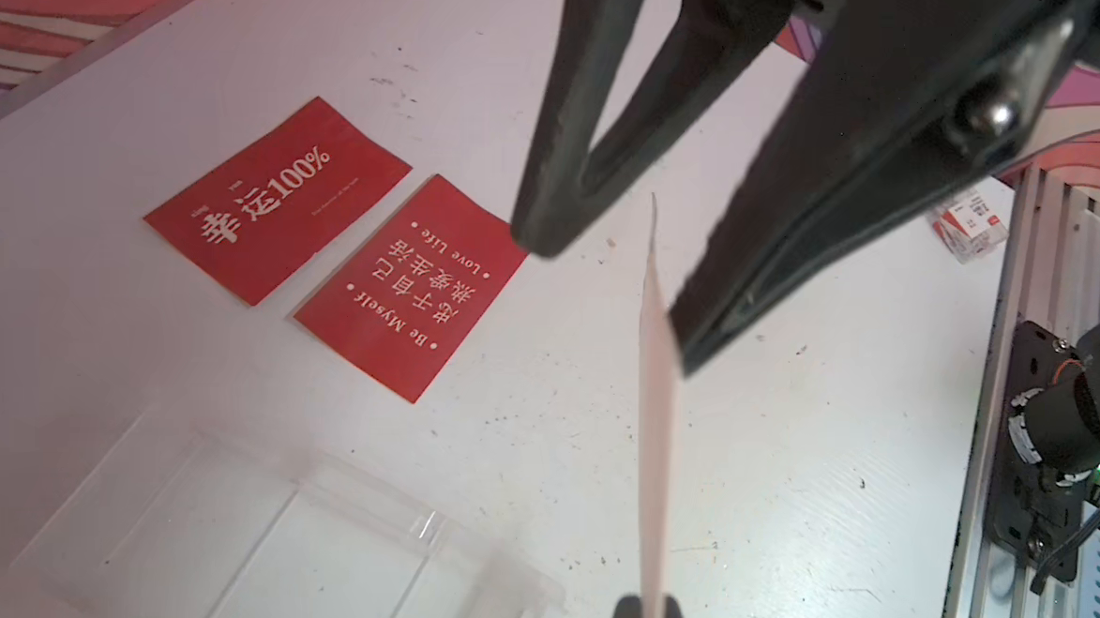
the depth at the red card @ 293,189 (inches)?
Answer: It's roughly 17.7 inches from the lens.
